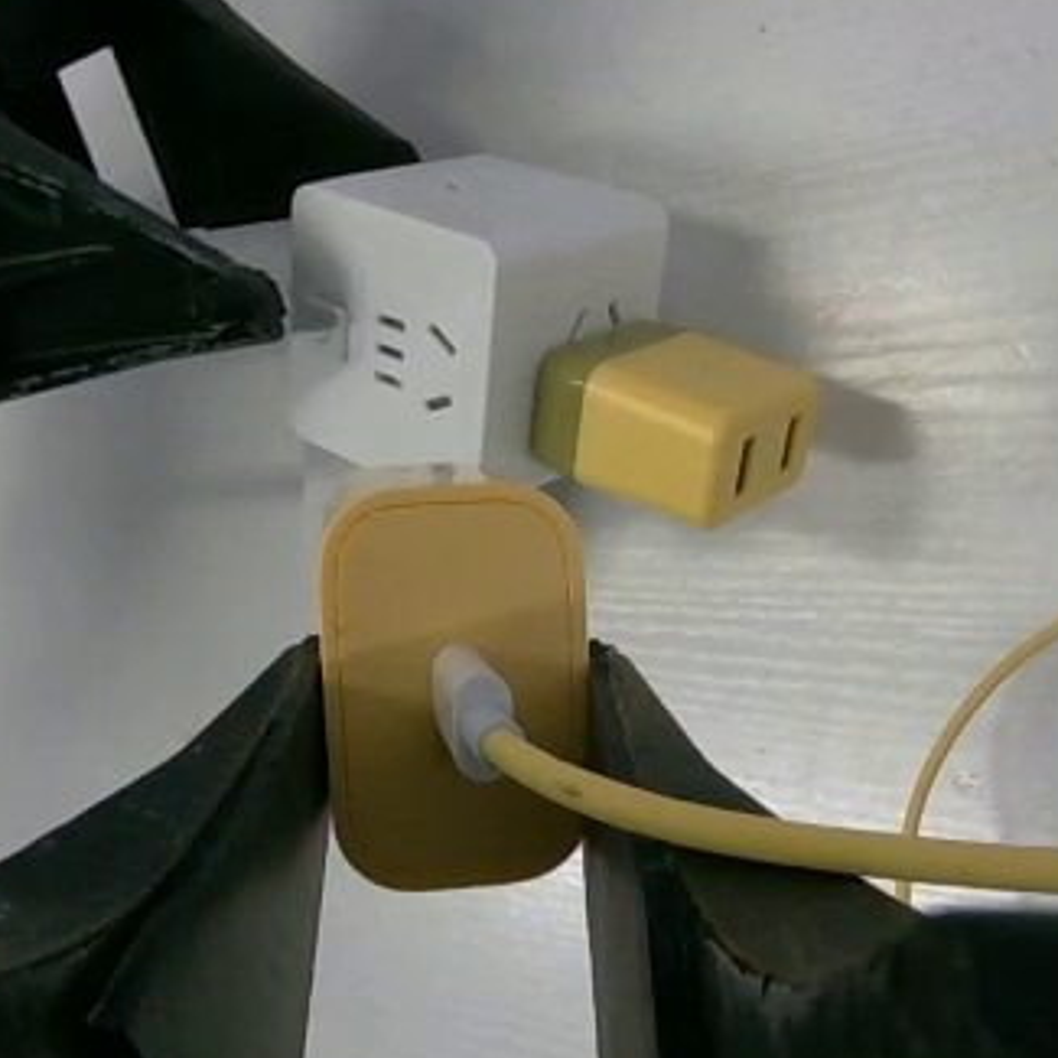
### Would a coin placed midway between the white socket block seen at (447, 275) and the yellow boxy plastic plug seen at (662, 415) be on the right of the yellow boxy plastic plug seen at (662, 415) in the photo?
no

### Cutting a strip off one side of this photo to lose the white socket block seen at (447, 275) but keep the yellow boxy plastic plug seen at (662, 415), which side should I cut, right or left?
left

